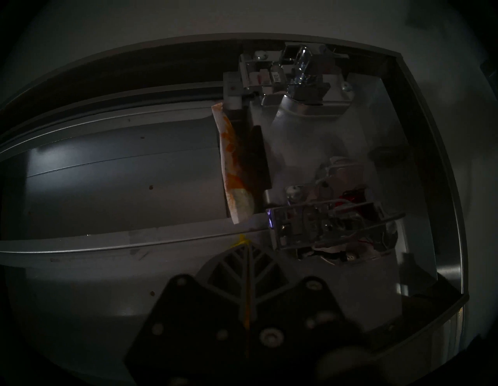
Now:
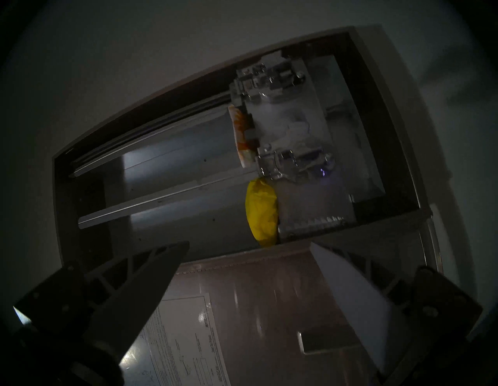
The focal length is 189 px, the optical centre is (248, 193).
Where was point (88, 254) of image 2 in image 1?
out of view
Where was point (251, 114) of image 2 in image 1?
[259, 128]
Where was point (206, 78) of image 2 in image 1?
[189, 49]
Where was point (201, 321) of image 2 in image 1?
out of view
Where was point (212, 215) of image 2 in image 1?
[151, 284]
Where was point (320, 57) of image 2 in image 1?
[364, 75]
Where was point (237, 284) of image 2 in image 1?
out of view
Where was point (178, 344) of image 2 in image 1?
out of view
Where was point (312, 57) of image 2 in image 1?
[353, 72]
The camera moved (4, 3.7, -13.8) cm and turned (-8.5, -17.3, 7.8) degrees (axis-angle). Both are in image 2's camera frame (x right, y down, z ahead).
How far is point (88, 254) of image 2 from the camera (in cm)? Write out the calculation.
In image 1: out of view, so can't triangulate
Estimated depth ≈ 38.2 cm
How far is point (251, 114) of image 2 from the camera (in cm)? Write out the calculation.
In image 1: (259, 128)
Lens distortion: small
Without the rotation = (259, 128) rotated by (8.5, 17.3, -7.8) degrees = (309, 84)
Parallax in x = 309 - 251 = 58 px
Pixels from centre = 309 - 248 = 61 px
Depth = (focal length * move right - pixels from centre * move ahead) / parallax = (189 * 4 - 61 * (-13.8)) / 58 = (756 - (-841.8)) / 58 = 1597.8 / 58 = 27.5 cm
